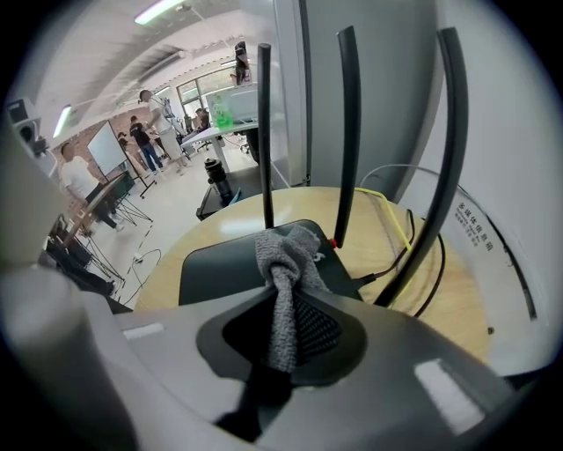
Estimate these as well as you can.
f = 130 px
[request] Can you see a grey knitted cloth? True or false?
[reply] True.
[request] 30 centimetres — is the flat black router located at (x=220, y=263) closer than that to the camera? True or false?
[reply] True.
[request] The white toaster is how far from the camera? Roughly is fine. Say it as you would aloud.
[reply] No white toaster in view.
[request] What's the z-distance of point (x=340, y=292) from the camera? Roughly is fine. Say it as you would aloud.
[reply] Ten centimetres.
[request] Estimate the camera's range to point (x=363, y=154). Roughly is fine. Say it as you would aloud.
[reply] Thirty-four centimetres.
